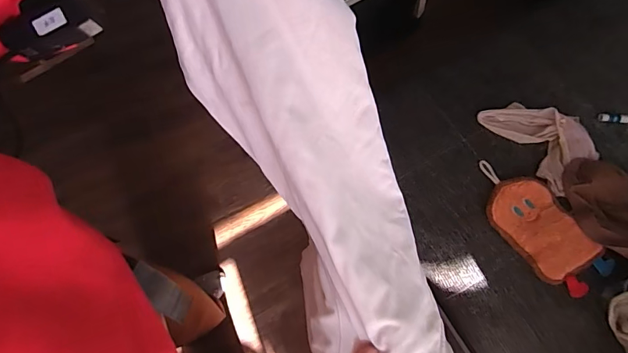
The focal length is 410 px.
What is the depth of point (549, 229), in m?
0.801
